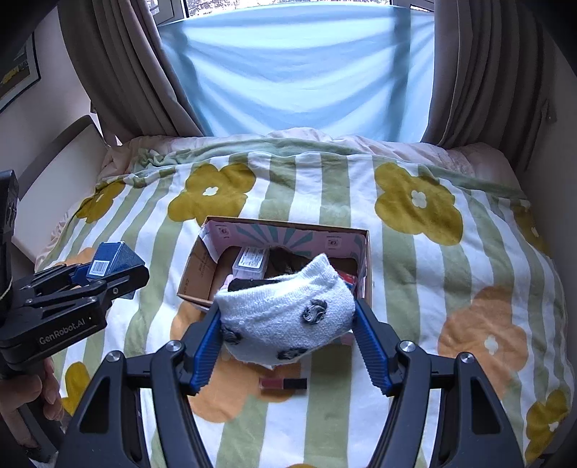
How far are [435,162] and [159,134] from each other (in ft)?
3.71

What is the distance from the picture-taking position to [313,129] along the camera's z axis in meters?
0.65

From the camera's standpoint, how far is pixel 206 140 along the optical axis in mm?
757

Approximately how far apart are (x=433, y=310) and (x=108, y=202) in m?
1.06

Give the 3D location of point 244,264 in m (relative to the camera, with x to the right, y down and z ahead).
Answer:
(-0.077, 0.037, 0.407)

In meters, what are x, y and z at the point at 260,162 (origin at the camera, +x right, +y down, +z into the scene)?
(-0.073, -0.231, 0.596)

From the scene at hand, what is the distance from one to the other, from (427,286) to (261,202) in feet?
1.36

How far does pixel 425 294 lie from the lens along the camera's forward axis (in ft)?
1.20

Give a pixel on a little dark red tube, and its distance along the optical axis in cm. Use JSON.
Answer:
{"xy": [283, 383], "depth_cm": 30.8}

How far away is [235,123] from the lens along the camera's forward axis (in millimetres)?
902

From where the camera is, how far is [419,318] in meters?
0.35

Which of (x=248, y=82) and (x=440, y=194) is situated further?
(x=248, y=82)

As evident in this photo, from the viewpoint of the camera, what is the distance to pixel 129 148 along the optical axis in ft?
2.60

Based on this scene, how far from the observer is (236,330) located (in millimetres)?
97

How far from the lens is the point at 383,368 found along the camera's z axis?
66mm

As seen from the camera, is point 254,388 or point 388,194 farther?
point 388,194

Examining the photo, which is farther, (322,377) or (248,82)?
(248,82)

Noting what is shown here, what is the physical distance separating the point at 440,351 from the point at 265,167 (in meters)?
0.62
